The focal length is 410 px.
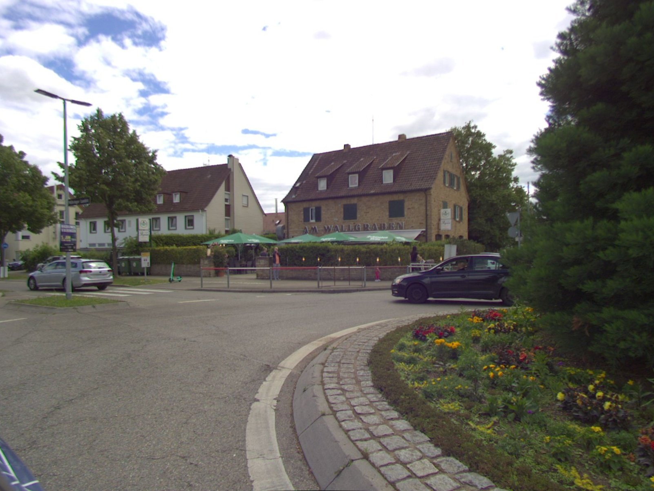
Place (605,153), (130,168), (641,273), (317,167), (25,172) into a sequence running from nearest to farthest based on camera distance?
(641,273) < (605,153) < (130,168) < (25,172) < (317,167)

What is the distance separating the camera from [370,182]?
1439 inches

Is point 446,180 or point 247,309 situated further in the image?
point 446,180

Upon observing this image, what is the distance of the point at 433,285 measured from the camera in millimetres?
11975

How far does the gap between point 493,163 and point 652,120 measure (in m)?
48.9

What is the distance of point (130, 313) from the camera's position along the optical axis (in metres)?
10.6

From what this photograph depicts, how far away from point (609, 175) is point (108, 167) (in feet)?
85.7

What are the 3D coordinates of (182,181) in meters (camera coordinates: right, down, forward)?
(-17.20, -7.43, 48.19)

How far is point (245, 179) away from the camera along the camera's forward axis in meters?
47.4

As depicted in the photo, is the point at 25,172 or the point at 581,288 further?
the point at 25,172

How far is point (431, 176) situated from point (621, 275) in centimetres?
3076

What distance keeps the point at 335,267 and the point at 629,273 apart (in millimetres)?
18065

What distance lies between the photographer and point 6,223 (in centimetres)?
3165

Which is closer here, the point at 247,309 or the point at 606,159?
the point at 606,159

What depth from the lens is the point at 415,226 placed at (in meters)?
33.2

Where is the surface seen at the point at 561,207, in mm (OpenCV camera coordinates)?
(2875, -458, 5061)

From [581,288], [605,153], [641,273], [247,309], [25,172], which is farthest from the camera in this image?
[25,172]

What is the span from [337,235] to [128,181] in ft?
48.4

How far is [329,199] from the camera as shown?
37.8 meters

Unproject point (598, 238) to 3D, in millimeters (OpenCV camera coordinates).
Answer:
(2616, -69, 3979)

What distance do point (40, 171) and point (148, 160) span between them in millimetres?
15034

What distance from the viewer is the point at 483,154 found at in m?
49.8

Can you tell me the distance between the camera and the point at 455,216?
38010mm
